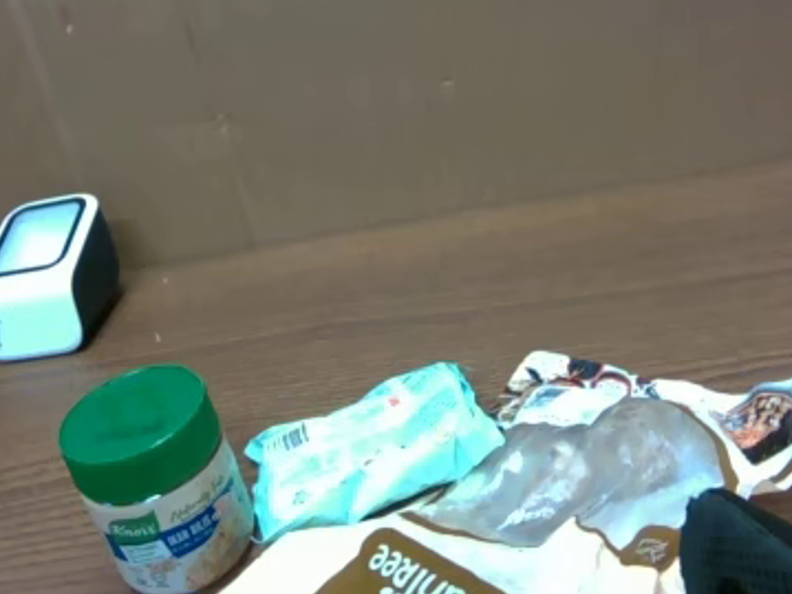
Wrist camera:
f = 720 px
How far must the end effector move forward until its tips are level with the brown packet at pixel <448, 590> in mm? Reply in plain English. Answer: Projected onto the approach axis, the distance from the fingertips to the brown packet at pixel <448, 590> comes to 96 millimetres.
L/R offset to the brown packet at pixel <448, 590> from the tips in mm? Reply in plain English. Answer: The arm's lateral step to align the jaws with the brown packet at pixel <448, 590> is 34 millimetres right.
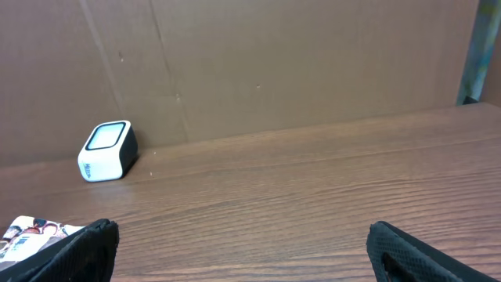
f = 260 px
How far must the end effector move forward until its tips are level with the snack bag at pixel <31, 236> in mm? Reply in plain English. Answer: Projected onto the approach axis, the distance from the fingertips to the snack bag comes to 179 millimetres.
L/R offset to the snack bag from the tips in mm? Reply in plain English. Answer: The arm's lateral step to align the jaws with the snack bag is 291 millimetres left.
